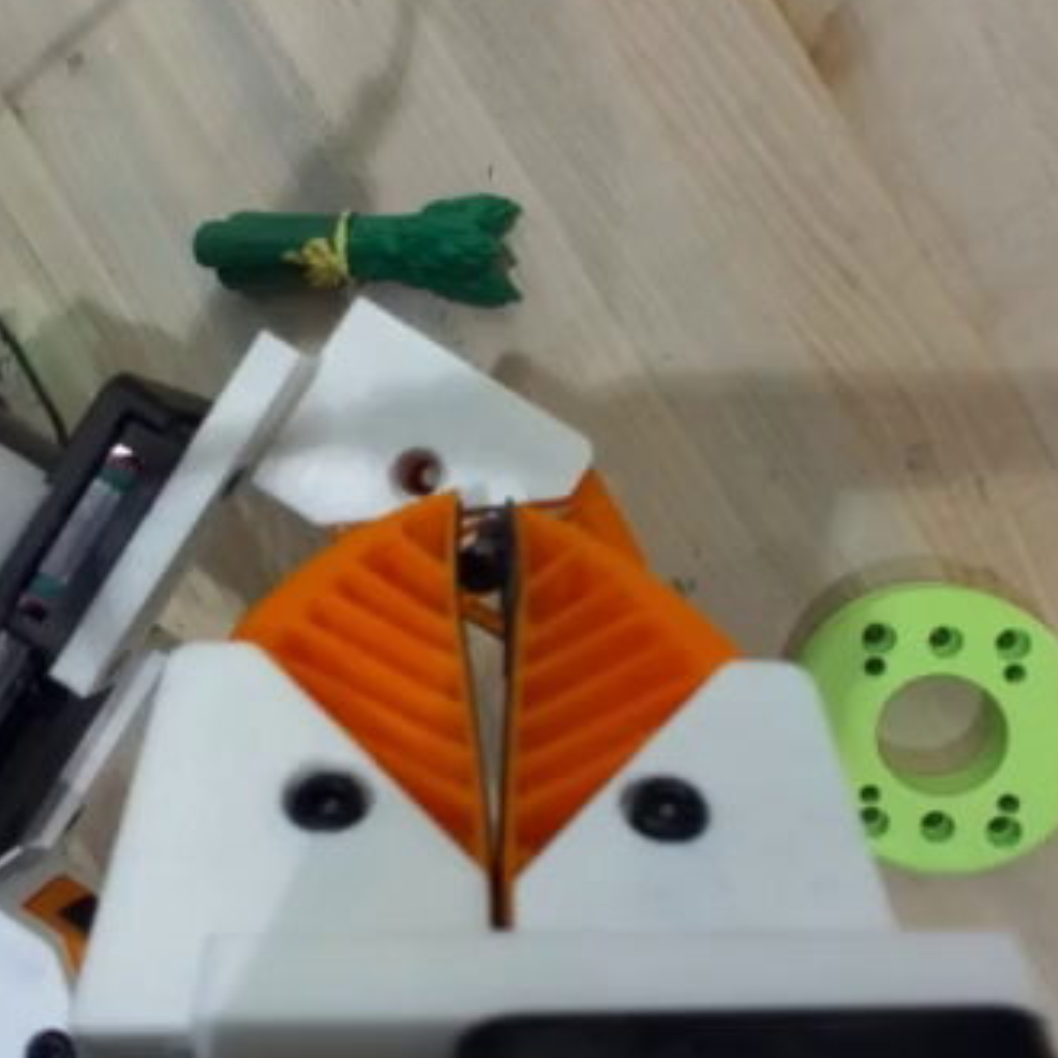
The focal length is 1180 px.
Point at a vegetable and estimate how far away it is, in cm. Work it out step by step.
Pixel: (361, 249)
Edges: (194, 250), (509, 250)
Size in pixels = 509 - 194 = 315 px
True size: about 10.0 cm
Distance = focal length * true size / size in pixels = 1180 * 10.0 / 315 = 37.5 cm
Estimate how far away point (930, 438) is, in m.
0.359
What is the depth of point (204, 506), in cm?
20.0
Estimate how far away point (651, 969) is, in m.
0.097
